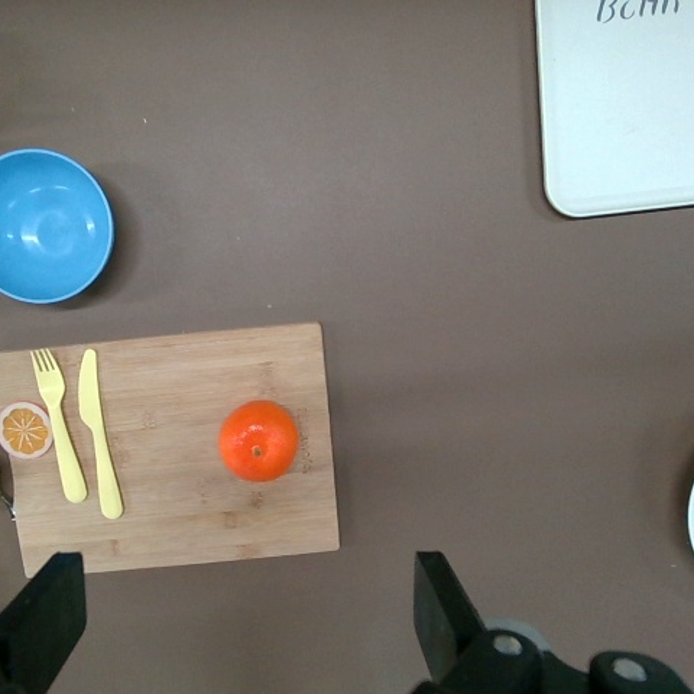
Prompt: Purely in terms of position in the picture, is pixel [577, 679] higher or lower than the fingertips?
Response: Pixel [577, 679] is lower in the picture.

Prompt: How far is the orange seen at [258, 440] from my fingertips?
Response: The orange seen at [258, 440] is 13.2 inches away.

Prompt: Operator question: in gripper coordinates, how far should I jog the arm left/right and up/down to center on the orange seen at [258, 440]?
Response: You'd move 0.6 inches left and 1.7 inches down.

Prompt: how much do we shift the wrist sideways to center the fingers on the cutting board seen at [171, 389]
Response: Probably 4.1 inches left.

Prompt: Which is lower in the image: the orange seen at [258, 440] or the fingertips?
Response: In the image, the fingertips appear lower than the orange seen at [258, 440].

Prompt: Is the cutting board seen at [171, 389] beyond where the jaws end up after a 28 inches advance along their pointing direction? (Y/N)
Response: N

